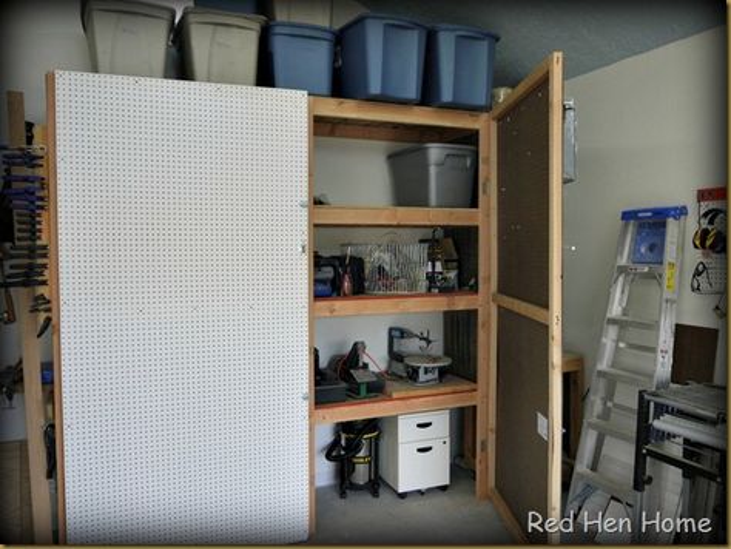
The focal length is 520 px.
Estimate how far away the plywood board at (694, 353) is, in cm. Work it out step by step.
Edges: (696, 326), (696, 382)
Actual size: about 25.2 cm
Size in pixels = 382 - 326 = 56 px
Depth = focal length * actual size / size in pixels = 520 * 25.2 / 56 = 234.0 cm
